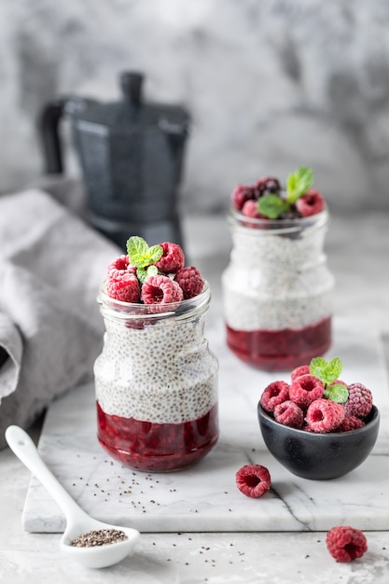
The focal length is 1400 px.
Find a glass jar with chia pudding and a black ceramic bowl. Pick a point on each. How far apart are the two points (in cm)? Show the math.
Glass jar with chia pudding: at (156, 382), depth ≈ 85.8 cm
Black ceramic bowl: at (319, 447), depth ≈ 83.6 cm
Offset in the image plane ≈ 10.5 cm
Depth offset = 85.8 − 83.6 = 2.2 cm
Straight-line distance = √(offset in the image plane² + depth offset²) = √(10.5² + 2.2²) = 10.7 cm
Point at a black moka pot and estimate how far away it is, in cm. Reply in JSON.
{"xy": [123, 159], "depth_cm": 113.0}
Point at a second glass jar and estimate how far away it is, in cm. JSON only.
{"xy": [278, 291], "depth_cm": 98.7}
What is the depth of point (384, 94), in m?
1.30
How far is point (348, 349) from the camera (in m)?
1.04
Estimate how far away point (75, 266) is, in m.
1.09
